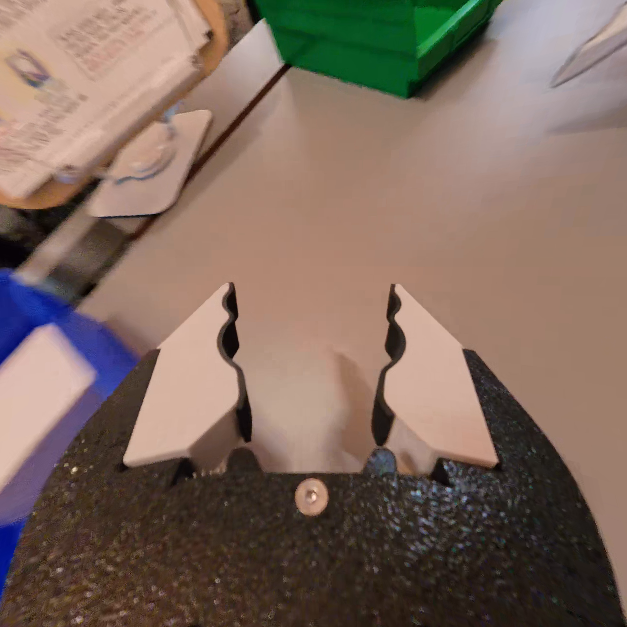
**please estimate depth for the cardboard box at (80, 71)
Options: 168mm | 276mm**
276mm

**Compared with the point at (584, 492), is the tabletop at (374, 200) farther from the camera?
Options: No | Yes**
Yes

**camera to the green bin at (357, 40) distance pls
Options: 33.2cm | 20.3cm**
33.2cm

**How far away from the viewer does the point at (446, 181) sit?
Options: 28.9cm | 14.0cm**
28.9cm

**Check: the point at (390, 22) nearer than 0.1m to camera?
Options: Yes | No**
No

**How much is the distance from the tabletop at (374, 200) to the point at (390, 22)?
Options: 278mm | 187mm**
187mm

